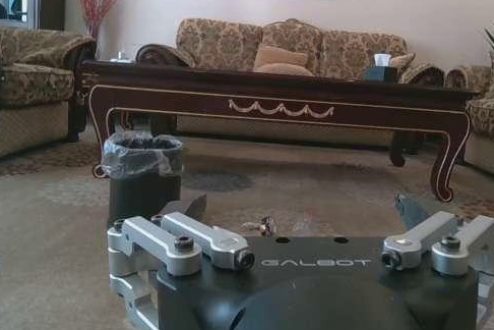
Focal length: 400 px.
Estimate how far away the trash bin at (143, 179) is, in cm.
118.3
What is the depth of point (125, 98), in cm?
173.4
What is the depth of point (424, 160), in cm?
275.1
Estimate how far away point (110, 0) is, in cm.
373.7
